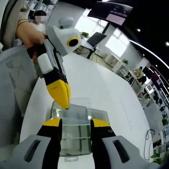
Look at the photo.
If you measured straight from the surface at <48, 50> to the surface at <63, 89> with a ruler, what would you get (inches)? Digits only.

2.8

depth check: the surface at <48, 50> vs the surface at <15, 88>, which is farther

surface at <15, 88>

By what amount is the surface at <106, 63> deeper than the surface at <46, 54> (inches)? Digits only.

173.5

